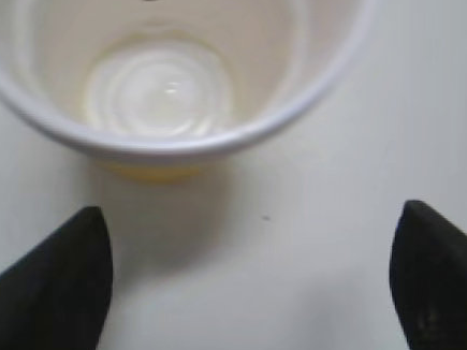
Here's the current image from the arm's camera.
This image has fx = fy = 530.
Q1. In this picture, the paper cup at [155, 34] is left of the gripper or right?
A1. I'm going with left.

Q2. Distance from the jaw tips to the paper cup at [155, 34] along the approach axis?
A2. Approx. 5cm.

